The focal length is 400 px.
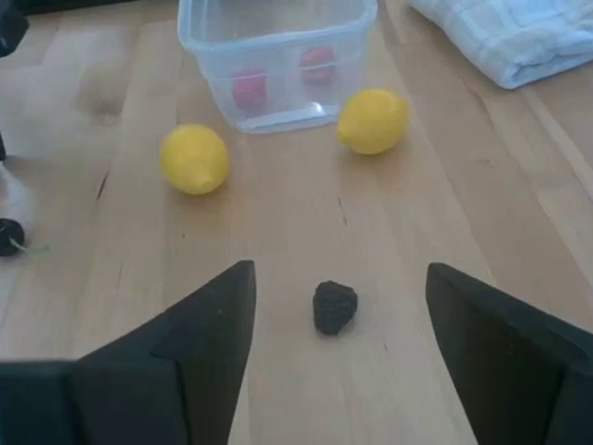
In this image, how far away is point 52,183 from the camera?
0.987 feet

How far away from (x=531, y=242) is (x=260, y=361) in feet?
0.55

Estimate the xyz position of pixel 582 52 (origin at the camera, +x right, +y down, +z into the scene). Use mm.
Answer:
(216, -128, 295)

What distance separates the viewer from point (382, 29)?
376 mm

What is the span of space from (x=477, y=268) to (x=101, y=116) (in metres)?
0.31

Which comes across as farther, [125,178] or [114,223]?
[125,178]

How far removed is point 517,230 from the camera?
0.23m

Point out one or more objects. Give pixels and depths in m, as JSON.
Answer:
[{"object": "small dark berry", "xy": [334, 307], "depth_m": 0.207}]

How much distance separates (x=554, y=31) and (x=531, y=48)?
0.94 inches

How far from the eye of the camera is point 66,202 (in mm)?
288

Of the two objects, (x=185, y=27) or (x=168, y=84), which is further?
(x=168, y=84)

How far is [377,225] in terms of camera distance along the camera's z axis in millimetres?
247

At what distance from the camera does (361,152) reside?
0.890ft

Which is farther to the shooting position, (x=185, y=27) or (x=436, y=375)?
(x=185, y=27)

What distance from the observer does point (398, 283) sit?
223 millimetres

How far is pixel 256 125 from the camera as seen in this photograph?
30.1 centimetres

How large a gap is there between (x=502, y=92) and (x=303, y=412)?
10.77 inches

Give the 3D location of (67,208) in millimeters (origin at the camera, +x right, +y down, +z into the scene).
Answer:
(-159, -10, 284)
